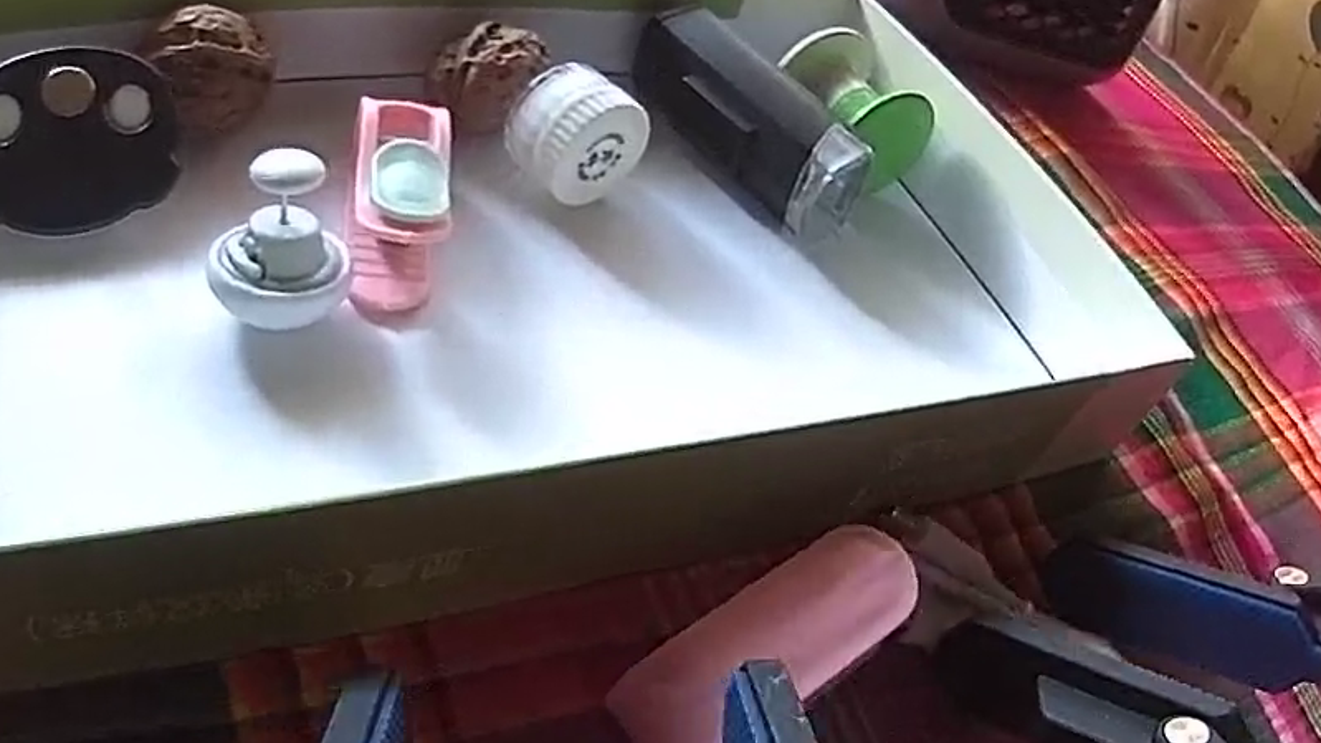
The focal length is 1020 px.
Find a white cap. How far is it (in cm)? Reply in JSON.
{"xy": [579, 131], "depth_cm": 20.1}
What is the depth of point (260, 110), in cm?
21.6
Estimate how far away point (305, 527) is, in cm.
11.8
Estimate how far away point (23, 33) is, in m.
0.186
